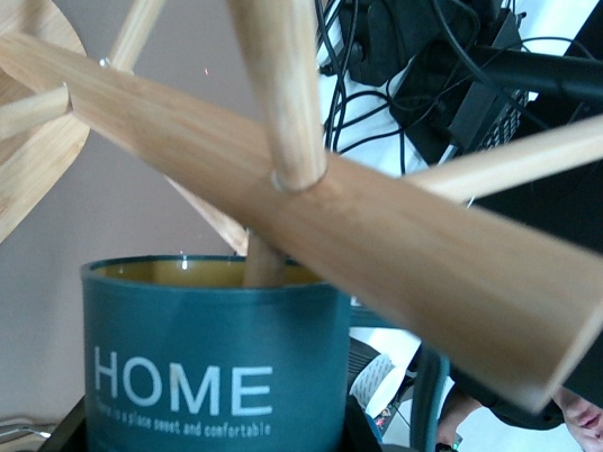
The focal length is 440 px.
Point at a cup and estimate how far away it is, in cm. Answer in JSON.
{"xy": [216, 378], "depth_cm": 9.6}
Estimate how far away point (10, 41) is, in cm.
22.2
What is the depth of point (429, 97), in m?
0.520
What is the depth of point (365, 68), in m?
0.427
